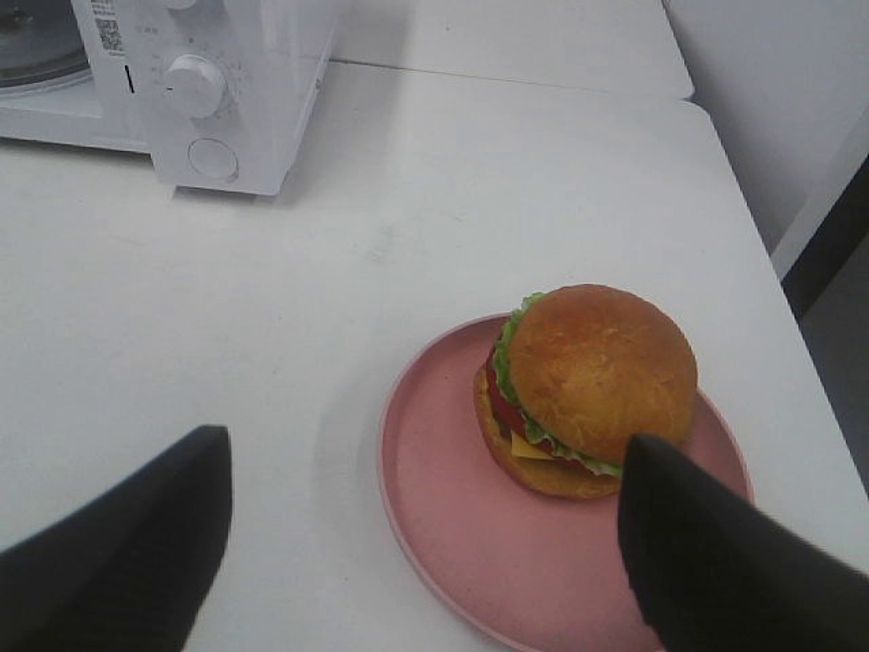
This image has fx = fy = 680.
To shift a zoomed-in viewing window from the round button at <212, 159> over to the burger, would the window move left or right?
Right.

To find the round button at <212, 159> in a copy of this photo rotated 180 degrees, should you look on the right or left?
Right.

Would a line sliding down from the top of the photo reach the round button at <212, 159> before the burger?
Yes.

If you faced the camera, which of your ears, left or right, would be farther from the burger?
Right.

